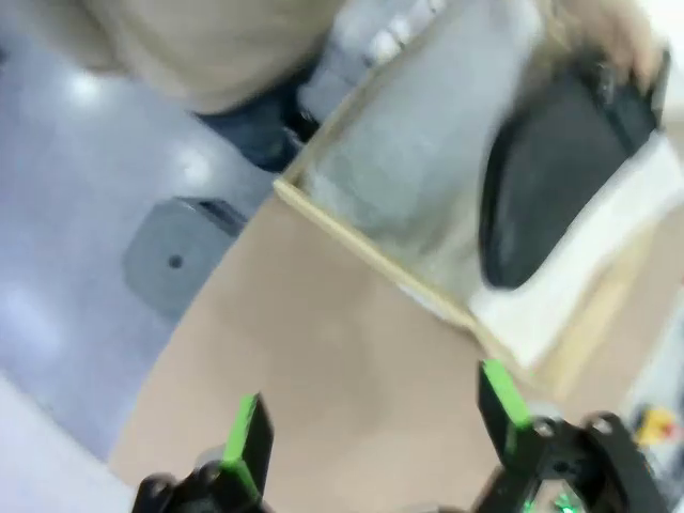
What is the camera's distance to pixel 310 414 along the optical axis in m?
0.434

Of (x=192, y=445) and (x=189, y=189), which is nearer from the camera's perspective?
(x=192, y=445)

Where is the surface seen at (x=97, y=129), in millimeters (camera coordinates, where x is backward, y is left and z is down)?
(-1172, 949, -557)

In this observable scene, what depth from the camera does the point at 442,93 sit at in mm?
342

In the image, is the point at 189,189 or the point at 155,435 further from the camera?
the point at 189,189

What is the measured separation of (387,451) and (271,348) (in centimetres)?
19.3

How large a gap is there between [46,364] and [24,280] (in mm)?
357

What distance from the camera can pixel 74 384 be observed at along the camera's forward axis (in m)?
1.219

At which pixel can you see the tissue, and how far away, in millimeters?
(583, 268), 402 millimeters

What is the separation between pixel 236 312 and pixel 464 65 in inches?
14.14

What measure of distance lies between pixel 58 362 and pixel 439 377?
149.7cm

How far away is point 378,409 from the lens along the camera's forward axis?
0.441 m

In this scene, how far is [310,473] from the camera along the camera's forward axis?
440 millimetres

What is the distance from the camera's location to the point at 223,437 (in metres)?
0.427

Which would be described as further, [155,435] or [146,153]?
[146,153]

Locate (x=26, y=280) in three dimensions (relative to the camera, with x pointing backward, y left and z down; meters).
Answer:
(-1.180, 1.310, 0.013)

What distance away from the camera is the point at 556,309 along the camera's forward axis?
406 mm

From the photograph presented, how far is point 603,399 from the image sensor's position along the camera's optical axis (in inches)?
18.62
